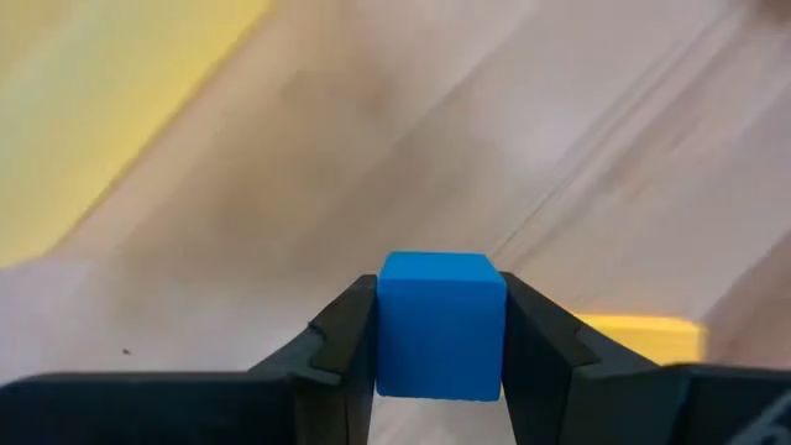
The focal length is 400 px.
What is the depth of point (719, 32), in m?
0.158
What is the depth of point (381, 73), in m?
0.151
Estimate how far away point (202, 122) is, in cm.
14.8
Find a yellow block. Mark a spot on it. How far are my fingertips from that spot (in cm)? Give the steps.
Where the fingertips would meet: pixel (435, 296), depth ≈ 11.0 cm
Yellow block: pixel (103, 80), depth ≈ 14.6 cm
Ahead = object depth - fingertip depth = 14.6 - 11.0 = 3.6 cm
Right of the fingertips ≈ -11.9 cm
Down from the fingertips ≈ -7.2 cm
Distance = sqrt(ahead^2 + right^2 + down^2) = sqrt(3.6^2 + (-11.9)^2 + (-7.2)^2) = 14.4 cm
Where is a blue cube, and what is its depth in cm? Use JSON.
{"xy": [440, 289], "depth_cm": 8.8}
